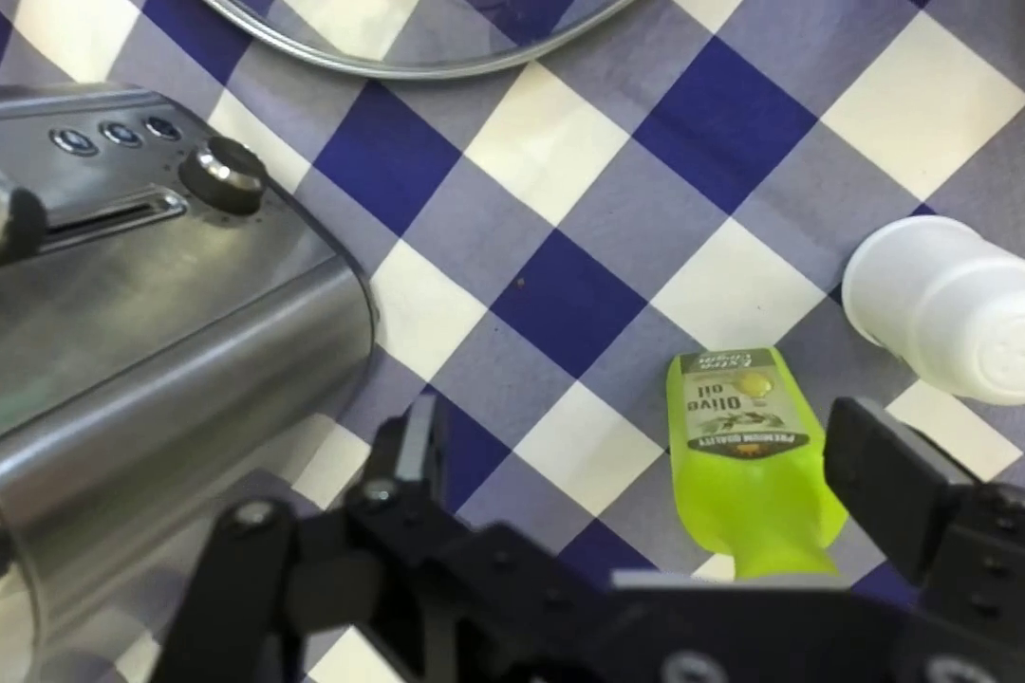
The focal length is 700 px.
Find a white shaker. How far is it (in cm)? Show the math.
Position in the image: (962, 307)
Endpoints: (924, 380), (1001, 248)
Size in the image = sqrt((1001 - 924)^2 + (380 - 248)^2) = 153 px
Real size ≈ 3.9 cm
Depth = focal length * real size / size in the image = 700 * 3.9 / 153 = 17.8 cm
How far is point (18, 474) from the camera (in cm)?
13.1
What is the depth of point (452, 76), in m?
0.237
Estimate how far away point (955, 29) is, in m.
0.213
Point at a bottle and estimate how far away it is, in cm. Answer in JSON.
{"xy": [743, 446], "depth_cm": 18.1}
